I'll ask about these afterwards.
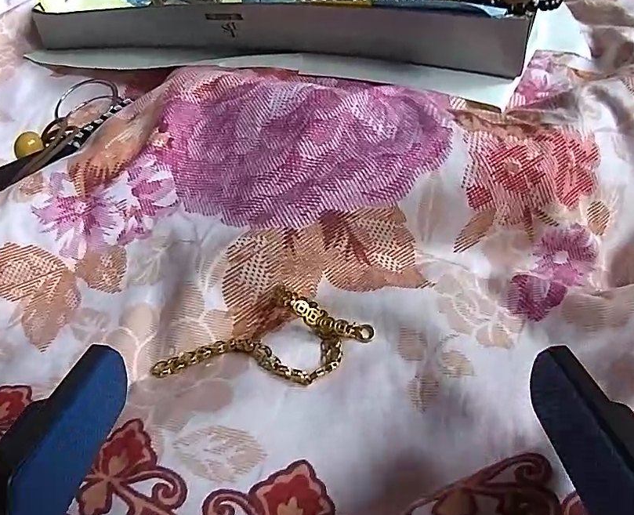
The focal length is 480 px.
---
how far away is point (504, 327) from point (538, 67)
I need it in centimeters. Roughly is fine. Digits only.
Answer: 16
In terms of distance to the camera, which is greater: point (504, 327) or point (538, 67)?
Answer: point (538, 67)
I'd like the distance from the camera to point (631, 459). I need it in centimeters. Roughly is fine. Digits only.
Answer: 6
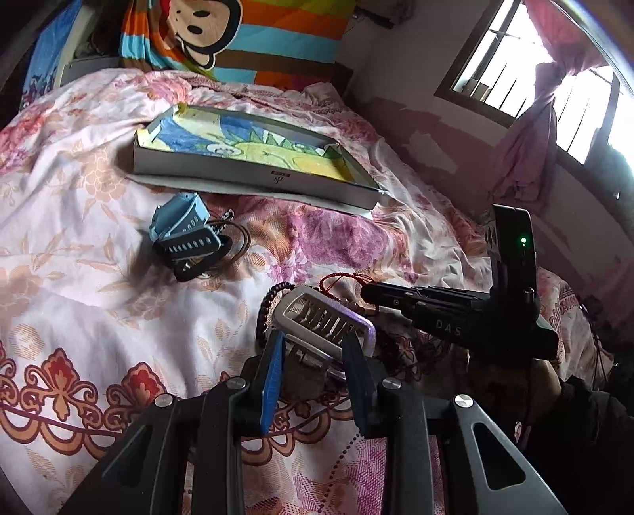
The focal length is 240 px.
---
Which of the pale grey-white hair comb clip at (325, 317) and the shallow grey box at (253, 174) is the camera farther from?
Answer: shallow grey box
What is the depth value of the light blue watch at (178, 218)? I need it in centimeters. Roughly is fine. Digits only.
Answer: 18
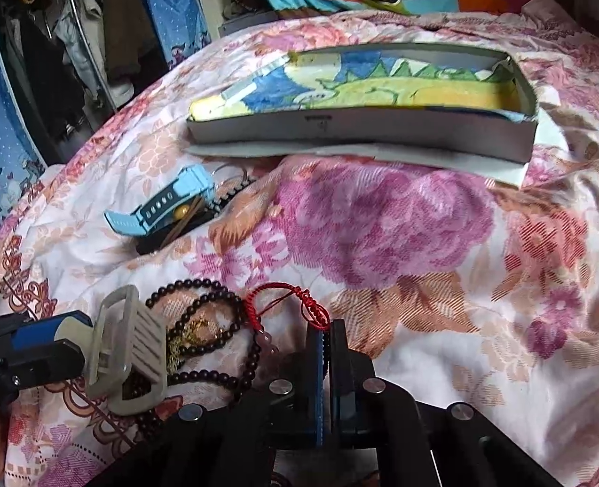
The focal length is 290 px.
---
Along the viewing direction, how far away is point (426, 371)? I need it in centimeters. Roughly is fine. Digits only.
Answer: 10
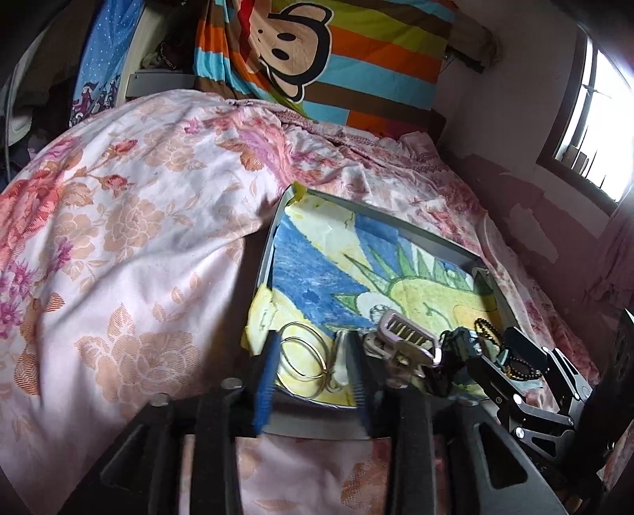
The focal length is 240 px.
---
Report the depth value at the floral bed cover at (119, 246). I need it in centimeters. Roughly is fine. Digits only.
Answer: 14
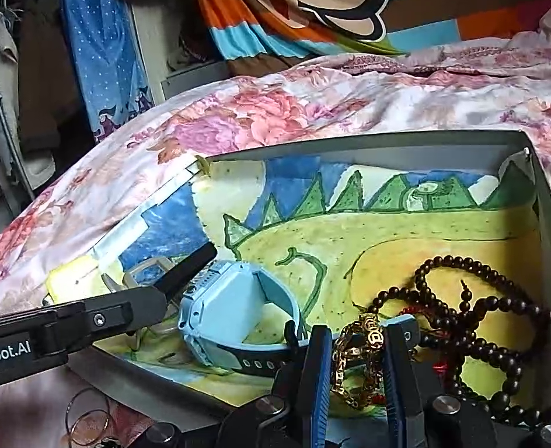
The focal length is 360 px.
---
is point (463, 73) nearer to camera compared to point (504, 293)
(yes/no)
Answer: No
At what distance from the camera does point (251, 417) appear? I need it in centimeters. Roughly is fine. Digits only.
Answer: 7
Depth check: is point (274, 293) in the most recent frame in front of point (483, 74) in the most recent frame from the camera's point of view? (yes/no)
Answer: Yes
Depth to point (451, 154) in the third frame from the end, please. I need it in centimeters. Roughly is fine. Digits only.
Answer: 18
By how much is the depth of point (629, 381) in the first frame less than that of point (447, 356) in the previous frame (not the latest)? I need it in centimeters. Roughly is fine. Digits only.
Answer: 8
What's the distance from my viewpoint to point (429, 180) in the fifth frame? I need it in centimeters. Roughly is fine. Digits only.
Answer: 26
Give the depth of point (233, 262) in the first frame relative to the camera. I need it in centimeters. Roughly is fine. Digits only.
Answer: 17
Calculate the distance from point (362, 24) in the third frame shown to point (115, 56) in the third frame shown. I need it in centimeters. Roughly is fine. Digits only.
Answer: 97
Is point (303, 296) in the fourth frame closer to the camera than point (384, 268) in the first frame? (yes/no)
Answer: No
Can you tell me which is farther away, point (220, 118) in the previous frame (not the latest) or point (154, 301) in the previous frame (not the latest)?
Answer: point (220, 118) in the previous frame (not the latest)
